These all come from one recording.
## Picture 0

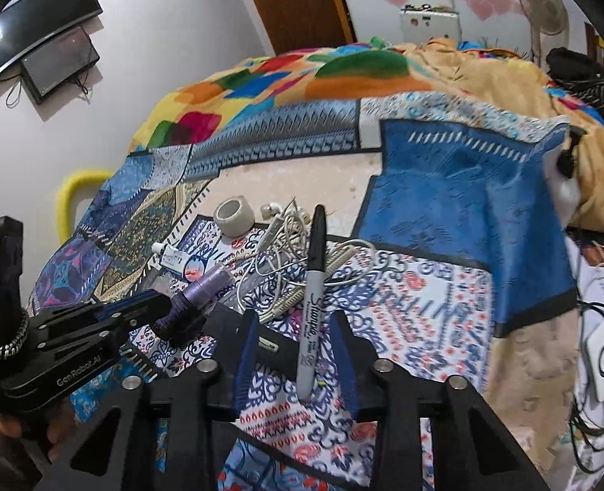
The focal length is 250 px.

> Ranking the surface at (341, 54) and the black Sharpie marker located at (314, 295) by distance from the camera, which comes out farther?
The surface at (341, 54) sits farther back.
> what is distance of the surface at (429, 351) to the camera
Estimated at 0.138 meters.
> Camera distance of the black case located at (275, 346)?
I'd say 0.155 meters.
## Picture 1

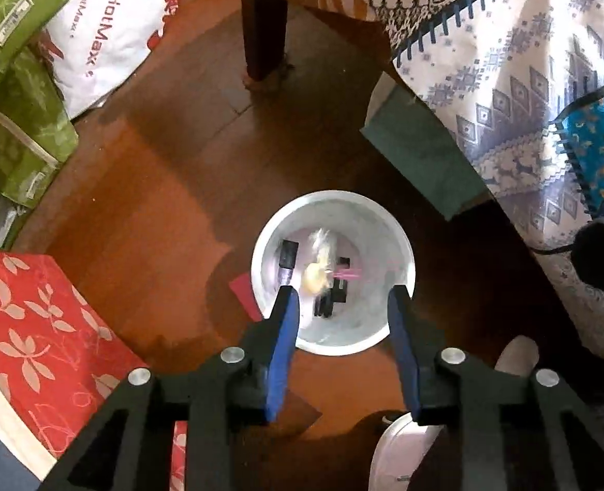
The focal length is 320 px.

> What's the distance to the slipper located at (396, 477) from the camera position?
Its depth is about 0.379 meters.
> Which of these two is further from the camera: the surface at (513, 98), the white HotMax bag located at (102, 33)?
The white HotMax bag located at (102, 33) is deeper.
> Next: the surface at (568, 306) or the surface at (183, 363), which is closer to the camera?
The surface at (568, 306) is the nearer one.
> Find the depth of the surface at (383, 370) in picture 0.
Maybe 0.073 meters.
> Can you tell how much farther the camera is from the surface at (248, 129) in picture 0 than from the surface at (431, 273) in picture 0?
The surface at (248, 129) in picture 0 sits 0.214 meters further back.
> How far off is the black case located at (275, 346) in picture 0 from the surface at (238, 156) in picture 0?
I get 0.351 meters.
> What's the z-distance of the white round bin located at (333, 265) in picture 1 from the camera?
The camera is 0.509 meters from the white round bin located at (333, 265) in picture 1.
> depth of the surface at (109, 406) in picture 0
The surface at (109, 406) in picture 0 sits about 0.047 meters away.
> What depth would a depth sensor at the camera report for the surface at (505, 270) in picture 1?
Around 0.561 meters.
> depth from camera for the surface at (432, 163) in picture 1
The camera is 0.484 meters from the surface at (432, 163) in picture 1.
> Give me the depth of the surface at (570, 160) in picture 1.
The surface at (570, 160) in picture 1 sits about 0.170 meters away.
